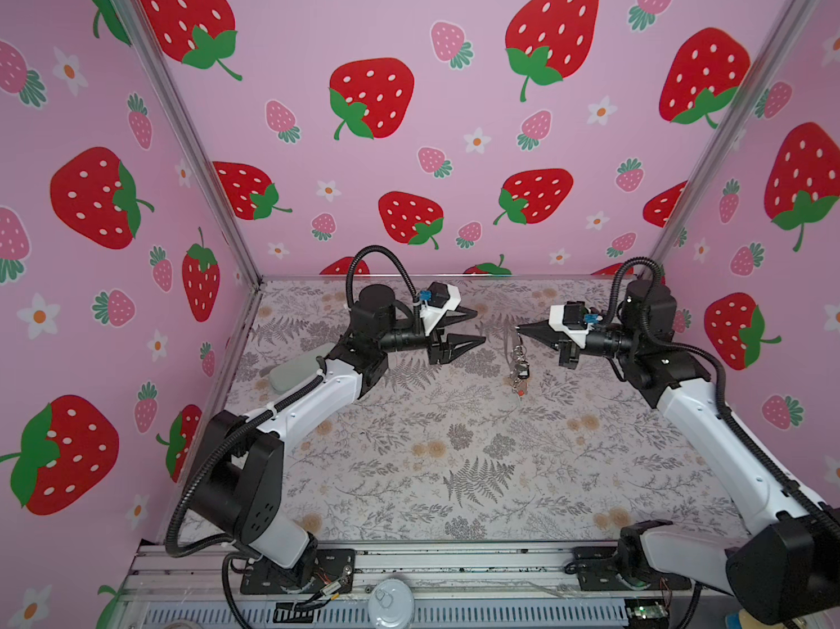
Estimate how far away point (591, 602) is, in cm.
72.6
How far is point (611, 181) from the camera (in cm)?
103.8
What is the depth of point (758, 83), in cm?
82.5
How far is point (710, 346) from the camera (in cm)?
98.8
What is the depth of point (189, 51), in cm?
80.8
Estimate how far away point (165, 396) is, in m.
0.843
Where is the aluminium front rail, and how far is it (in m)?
(440, 571), 0.772 m
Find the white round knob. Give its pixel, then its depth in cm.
(391, 602), 67.7 cm
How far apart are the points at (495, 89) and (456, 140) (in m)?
0.136
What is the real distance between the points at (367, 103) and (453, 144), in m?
0.215
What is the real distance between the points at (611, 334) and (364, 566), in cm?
61.8
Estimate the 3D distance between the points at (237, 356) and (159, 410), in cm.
27.2
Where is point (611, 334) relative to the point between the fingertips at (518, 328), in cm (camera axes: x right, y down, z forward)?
12.9, 0.7, -6.6
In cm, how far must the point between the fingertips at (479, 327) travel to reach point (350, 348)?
23.3
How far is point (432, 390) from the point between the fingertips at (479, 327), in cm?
31.7
